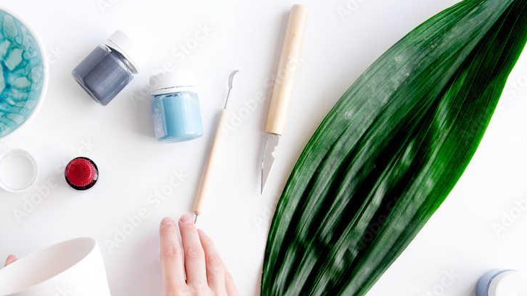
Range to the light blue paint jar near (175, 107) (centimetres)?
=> Approximately 47.9 centimetres.
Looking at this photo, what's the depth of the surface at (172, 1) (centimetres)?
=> About 51.2 centimetres from the camera.
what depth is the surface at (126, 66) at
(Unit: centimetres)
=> Roughly 48.2 centimetres.
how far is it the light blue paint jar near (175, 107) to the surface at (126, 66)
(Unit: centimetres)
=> roughly 6.2 centimetres
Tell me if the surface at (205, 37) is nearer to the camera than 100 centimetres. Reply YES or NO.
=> YES
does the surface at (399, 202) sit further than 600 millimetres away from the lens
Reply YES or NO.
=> NO
